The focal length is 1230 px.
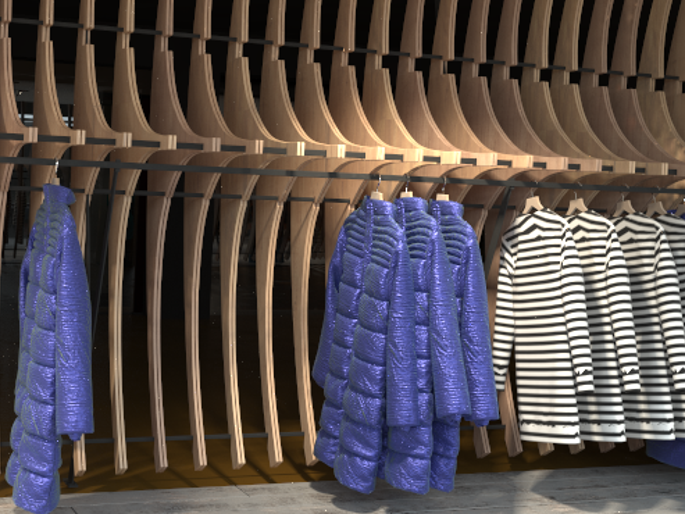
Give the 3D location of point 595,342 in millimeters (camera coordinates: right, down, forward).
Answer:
(1120, 376, 5583)

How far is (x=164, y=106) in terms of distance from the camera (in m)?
5.52

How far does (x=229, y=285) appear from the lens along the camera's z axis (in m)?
5.76

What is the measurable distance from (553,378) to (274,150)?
1.58m

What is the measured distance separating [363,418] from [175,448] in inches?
61.6

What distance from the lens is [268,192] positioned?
230 inches

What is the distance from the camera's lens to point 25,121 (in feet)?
39.3

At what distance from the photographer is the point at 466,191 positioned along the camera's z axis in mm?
6009

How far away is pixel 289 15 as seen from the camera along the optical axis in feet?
36.0

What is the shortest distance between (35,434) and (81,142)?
3.66ft

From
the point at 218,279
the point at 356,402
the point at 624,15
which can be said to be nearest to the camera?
the point at 356,402

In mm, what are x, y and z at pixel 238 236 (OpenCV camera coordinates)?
(-488, -95, 5737)

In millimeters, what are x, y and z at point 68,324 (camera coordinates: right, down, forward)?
(-1002, 247, 4477)

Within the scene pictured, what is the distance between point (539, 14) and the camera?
6.40 metres

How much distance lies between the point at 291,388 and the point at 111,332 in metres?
3.07

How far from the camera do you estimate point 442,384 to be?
5036 mm

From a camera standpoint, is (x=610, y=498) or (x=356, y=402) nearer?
(x=356, y=402)

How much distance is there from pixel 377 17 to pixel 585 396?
206cm

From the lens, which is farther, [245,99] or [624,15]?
[624,15]

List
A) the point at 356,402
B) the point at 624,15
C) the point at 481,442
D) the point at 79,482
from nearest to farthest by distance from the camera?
the point at 356,402 → the point at 79,482 → the point at 481,442 → the point at 624,15

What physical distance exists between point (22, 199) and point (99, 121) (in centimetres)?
723

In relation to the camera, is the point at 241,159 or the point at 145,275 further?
the point at 145,275

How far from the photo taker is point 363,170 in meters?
5.74
